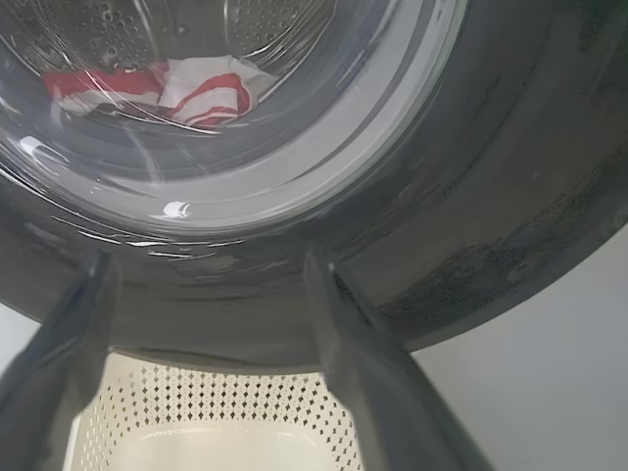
- Need depth of the surface at (243, 421) from the camera. Answer in cm. No need to be exact.
= 53
- quick check: the surface at (615, 394) or the surface at (191, 442) closer to cam?
= surface at (191, 442)
- distance from camera to the surface at (1, 355)? Answer in cm. No need to be exact.
= 44
- Of the surface at (613, 363) and the surface at (205, 467), which sits deeper in the scene?
= surface at (613, 363)
